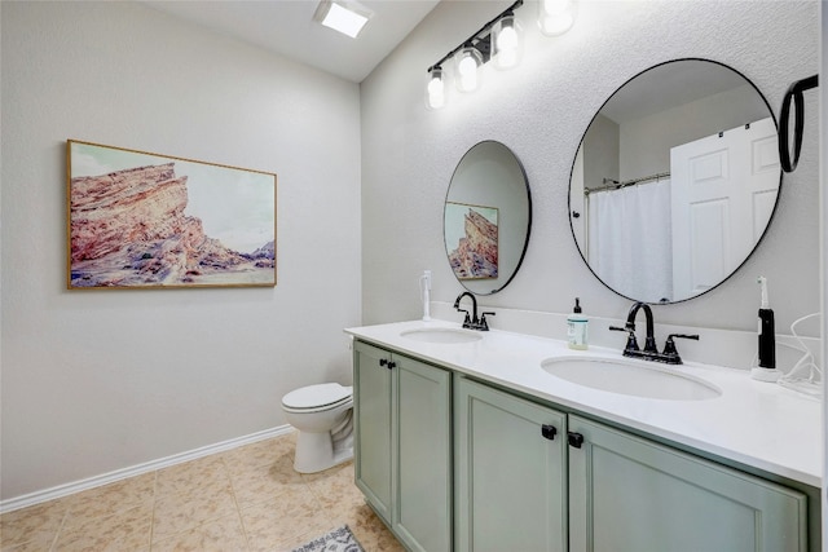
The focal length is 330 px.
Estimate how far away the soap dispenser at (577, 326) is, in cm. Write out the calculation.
Edges: (577, 297), (577, 349)
Physical size ≈ 19.9 cm
Size in pixels = 349 - 297 = 52 px
Depth = focal length × physical size / size in pixels = 330 × 19.9 / 52 = 126.3 cm
